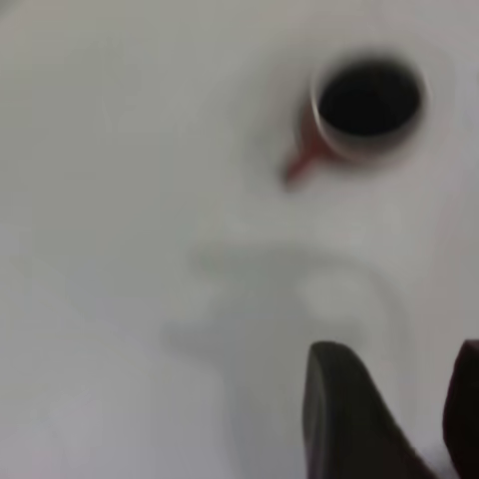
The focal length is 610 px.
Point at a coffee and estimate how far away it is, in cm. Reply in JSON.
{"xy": [371, 99], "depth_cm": 45.9}
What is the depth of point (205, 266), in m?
0.545
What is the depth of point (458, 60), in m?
0.505
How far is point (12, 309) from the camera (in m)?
0.583
